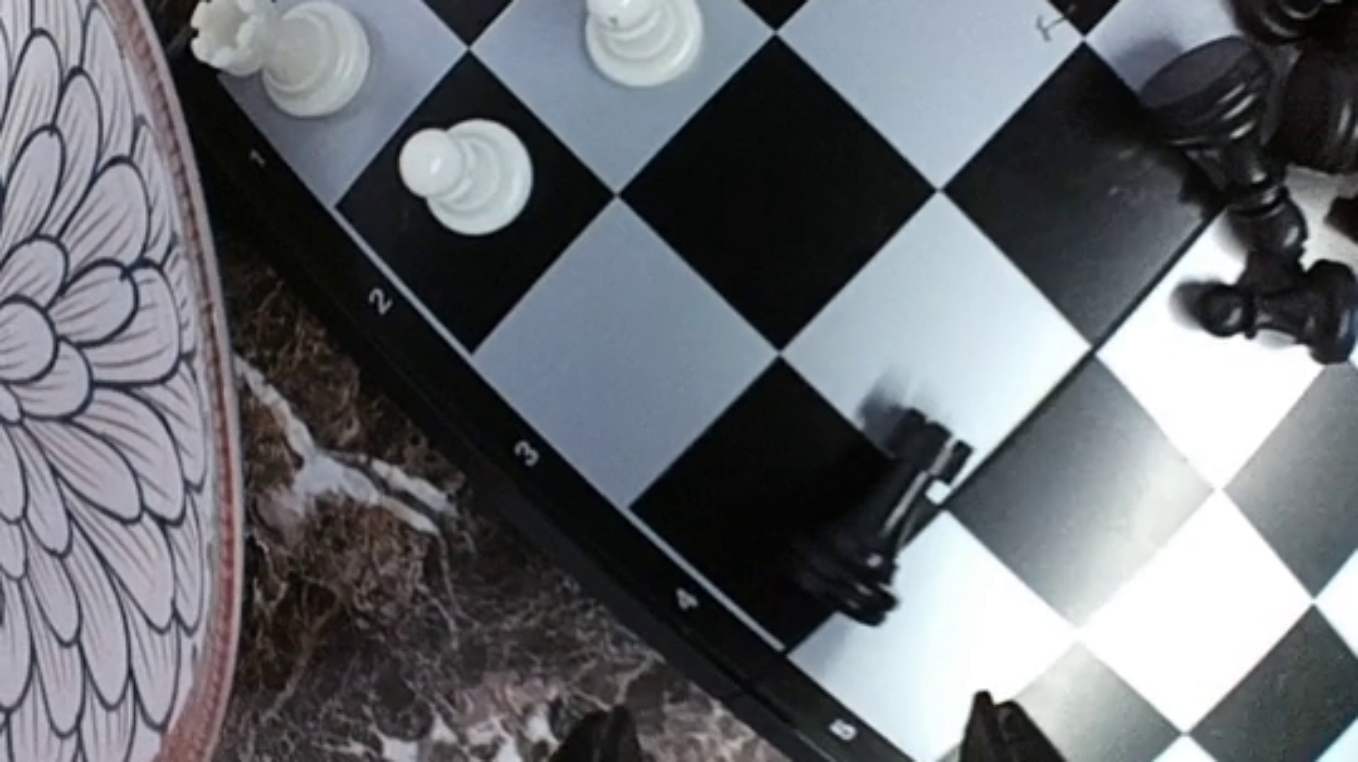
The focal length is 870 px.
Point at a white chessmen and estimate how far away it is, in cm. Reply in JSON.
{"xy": [645, 23], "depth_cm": 10.4}
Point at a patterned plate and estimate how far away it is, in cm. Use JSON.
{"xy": [101, 313], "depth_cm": 12.6}
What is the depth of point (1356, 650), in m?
0.123
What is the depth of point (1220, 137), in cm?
10.3
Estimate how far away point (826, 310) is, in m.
0.119
